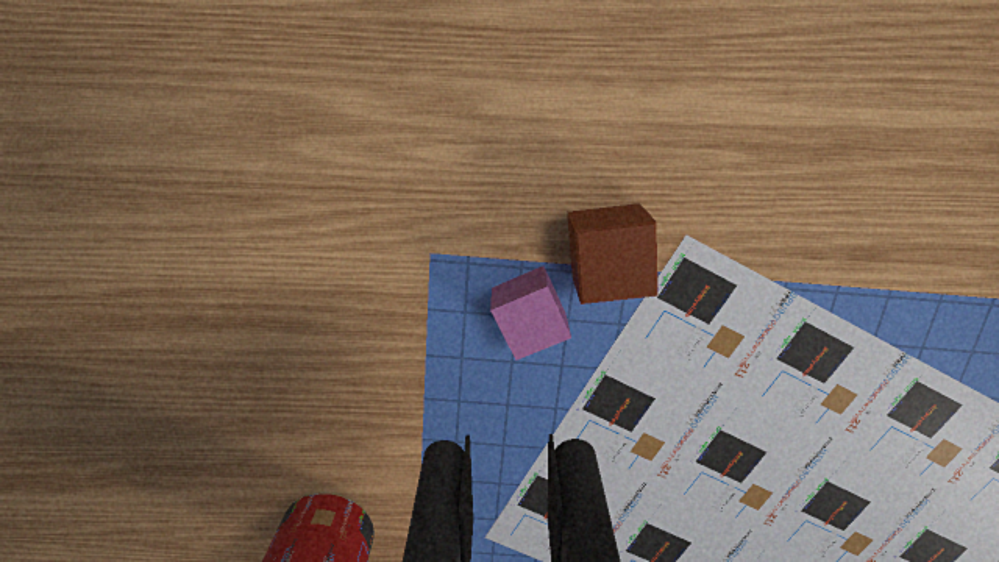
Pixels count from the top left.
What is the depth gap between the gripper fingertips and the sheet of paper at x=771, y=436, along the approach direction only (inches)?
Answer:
6.9 inches
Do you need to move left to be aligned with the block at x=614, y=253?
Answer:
no
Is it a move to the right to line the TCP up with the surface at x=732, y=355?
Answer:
yes
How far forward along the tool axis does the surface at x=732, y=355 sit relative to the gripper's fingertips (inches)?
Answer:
6.9 inches
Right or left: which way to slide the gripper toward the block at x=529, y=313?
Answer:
right
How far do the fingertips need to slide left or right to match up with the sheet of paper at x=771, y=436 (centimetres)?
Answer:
right: 14.5 centimetres
